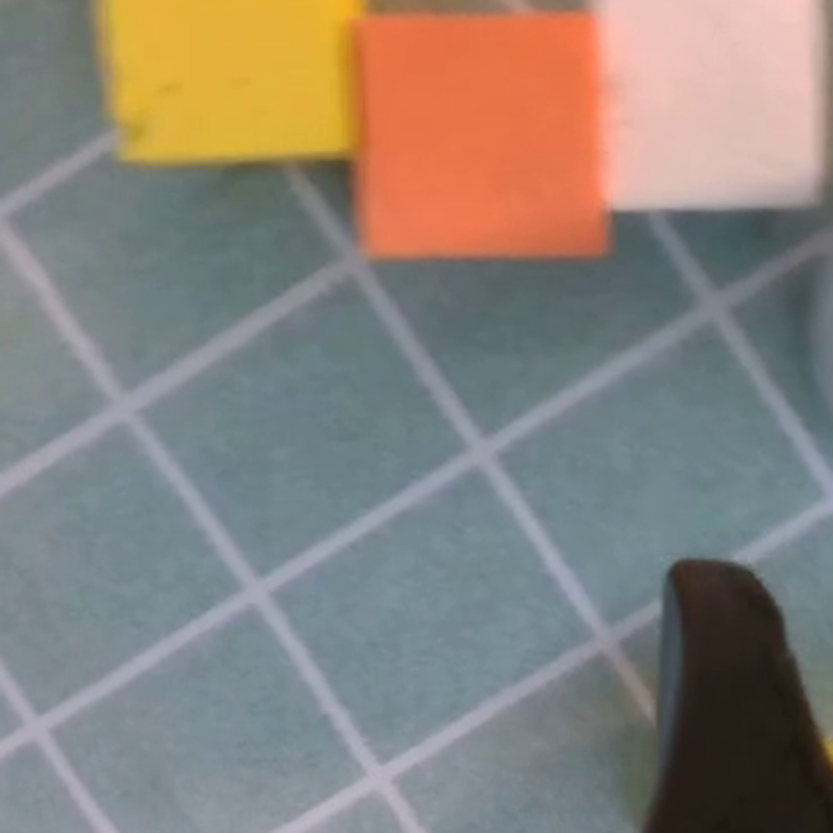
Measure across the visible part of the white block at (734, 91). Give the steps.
True span ~ 3.2 cm
Edge pixels: (605, 96), (822, 89)
Span in the image = sqrt((822 - 605)**2 + (96 - 89)**2) = 217 px
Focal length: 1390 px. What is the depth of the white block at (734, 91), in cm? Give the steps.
Distance from the camera = focal length * true span / span in the image = 1390 * 3.2 / 217 = 20.5 cm
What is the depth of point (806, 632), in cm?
24.6
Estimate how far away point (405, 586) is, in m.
0.25
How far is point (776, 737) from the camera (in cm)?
8.6
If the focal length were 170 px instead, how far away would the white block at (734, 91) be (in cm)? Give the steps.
Distance from the camera = focal length * true span / span in the image = 170 * 3.2 / 217 = 2.5 cm
